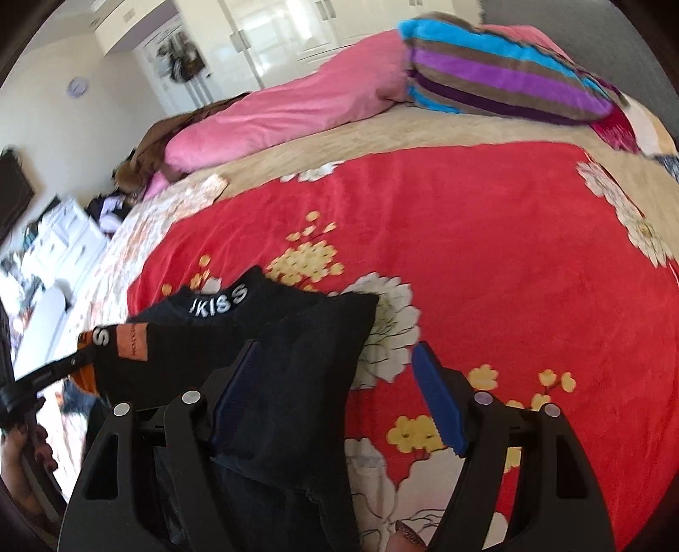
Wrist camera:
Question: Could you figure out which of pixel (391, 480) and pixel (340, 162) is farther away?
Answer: My answer is pixel (340, 162).

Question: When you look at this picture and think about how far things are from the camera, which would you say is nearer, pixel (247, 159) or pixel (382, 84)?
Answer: Pixel (382, 84), by the look of it.

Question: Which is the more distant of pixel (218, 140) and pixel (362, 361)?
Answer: Pixel (218, 140) sits farther back.

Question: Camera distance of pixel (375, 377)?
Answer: About 19.2 centimetres.

